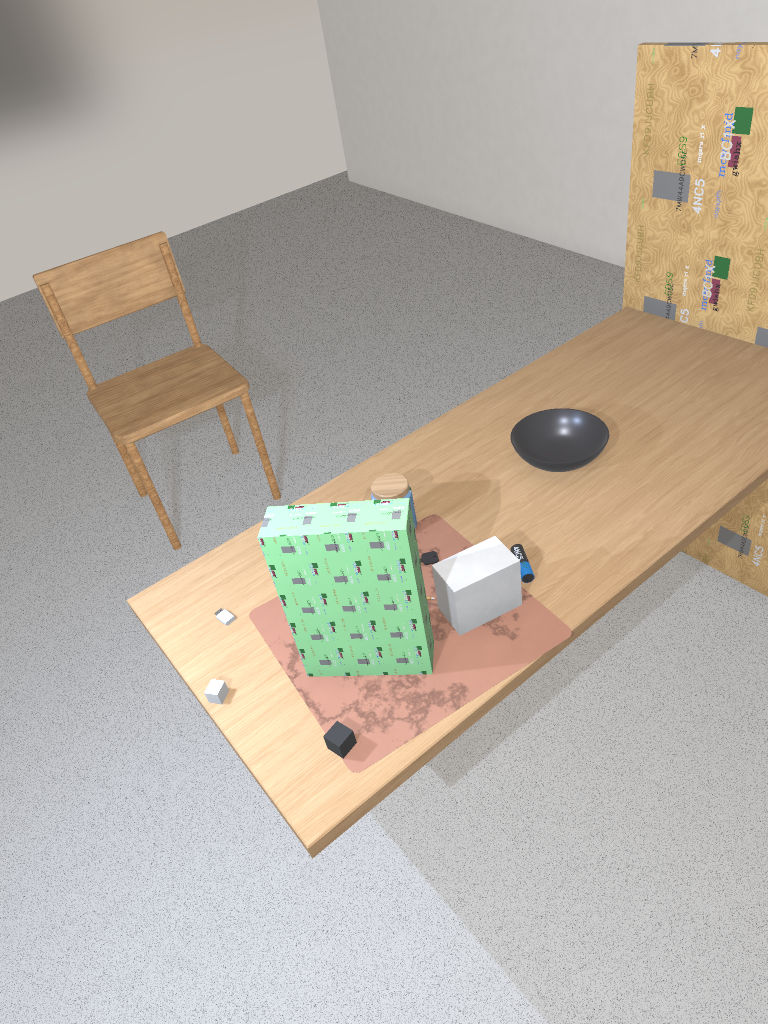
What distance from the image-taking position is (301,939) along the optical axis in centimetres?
142.3

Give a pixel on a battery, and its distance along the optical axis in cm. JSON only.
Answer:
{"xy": [524, 563], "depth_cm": 113.4}

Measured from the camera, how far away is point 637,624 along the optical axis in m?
1.881

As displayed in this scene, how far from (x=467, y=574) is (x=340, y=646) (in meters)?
0.207

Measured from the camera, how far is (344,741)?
93.3 cm

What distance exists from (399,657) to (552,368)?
873 mm

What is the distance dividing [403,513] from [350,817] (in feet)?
1.252

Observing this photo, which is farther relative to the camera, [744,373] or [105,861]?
[105,861]

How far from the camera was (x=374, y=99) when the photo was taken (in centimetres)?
468.8

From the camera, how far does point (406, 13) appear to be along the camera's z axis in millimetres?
4050

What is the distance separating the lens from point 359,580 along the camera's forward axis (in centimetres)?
91.3

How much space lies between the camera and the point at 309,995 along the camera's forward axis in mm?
1347

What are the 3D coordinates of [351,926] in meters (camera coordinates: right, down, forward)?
(-0.064, 0.820, 1.427)

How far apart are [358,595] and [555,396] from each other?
792mm

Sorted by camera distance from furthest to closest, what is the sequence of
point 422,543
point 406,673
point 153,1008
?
point 153,1008
point 422,543
point 406,673

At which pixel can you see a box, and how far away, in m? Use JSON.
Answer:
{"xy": [351, 586], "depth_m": 0.921}

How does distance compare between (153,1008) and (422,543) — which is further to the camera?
(153,1008)

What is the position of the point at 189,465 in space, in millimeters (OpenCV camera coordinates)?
(-753, -180, 2791)

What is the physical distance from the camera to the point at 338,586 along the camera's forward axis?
0.923 meters
